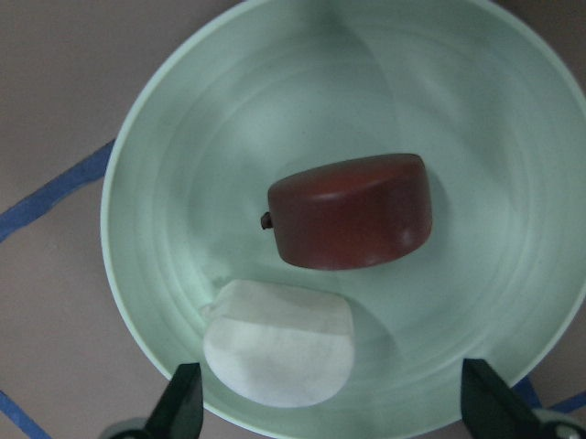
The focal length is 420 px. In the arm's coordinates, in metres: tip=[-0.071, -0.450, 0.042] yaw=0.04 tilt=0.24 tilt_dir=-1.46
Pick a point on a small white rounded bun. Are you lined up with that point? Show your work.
Small white rounded bun: at (279, 344)
Where the gripper would land: (326, 358)
Offset right in the image: about -0.019 m
Offset up in the image: about 0.006 m
Image right, in the arm's axes = (cos(yaw), sin(yaw)) = (cos(0.04), sin(0.04)) = (0.999, 0.040)
Image up, in the arm's axes = (-sin(yaw), cos(yaw)) = (-0.040, 0.999)
Move = offset right * image right + offset up * image up = -0.019 * (0.999, 0.040) + 0.006 * (-0.040, 0.999) = (-0.019, 0.005) m
Target = tip + move = (-0.071, -0.450) + (-0.019, 0.005) = (-0.090, -0.445) m
Distance to move = sqrt((-0.019)^2 + 0.005^2) = 0.01965 m
Lined up (within 0.02 m)? 0.01965 < 0.02, so yes
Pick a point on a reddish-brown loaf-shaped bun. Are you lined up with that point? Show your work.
Reddish-brown loaf-shaped bun: at (352, 210)
Where the gripper would land: (326, 358)
Offset right in the image: about 0.008 m
Offset up in the image: about 0.063 m
Image right, in the arm's axes = (cos(yaw), sin(yaw)) = (cos(0.04), sin(0.04)) = (0.999, 0.040)
Image up, in the arm's axes = (-sin(yaw), cos(yaw)) = (-0.040, 0.999)
Move = offset right * image right + offset up * image up = 0.008 * (0.999, 0.040) + 0.063 * (-0.040, 0.999) = (0.005, 0.063) m
Target = tip + move = (-0.071, -0.450) + (0.005, 0.063) = (-0.066, -0.387) m
Distance to move = sqrt(0.005^2 + 0.063^2) = 0.063 m
Lined up (within 0.02 m)? 0.063 >= 0.02, so no
